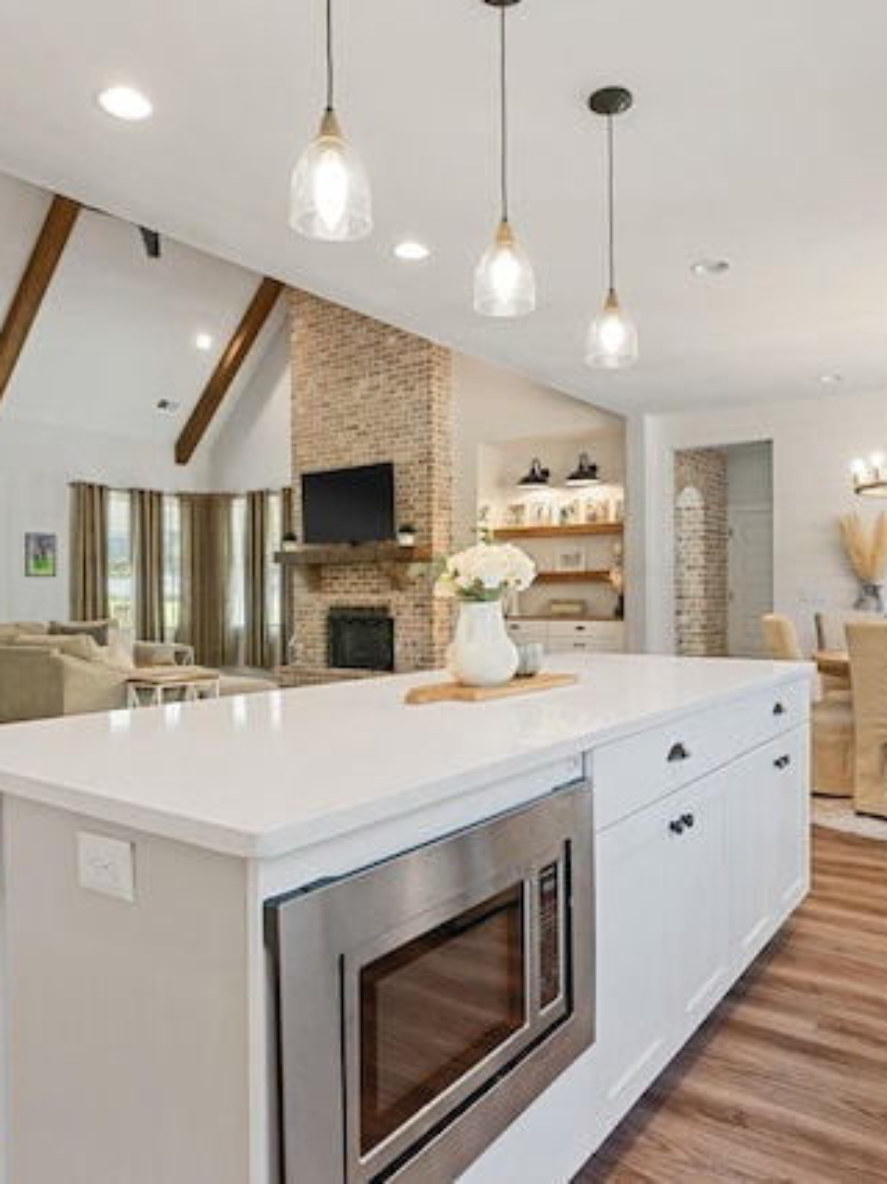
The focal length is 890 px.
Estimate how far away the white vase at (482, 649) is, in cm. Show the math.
Opposite edges: (482, 601), (482, 687)
Physical size ≈ 21.3 cm
Size in the image = 687 - 601 = 86 px
Distance from the camera = focal length · physical size / size in the image = 890 · 21.3 / 86 = 220.4 cm
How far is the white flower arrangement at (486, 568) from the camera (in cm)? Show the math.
Opposite edges: (438, 577), (536, 577)
Physical size ≈ 23.9 cm
Size in the image = 536 - 438 = 98 px
Distance from the camera = focal length · physical size / size in the image = 890 · 23.9 / 98 = 217.1 cm
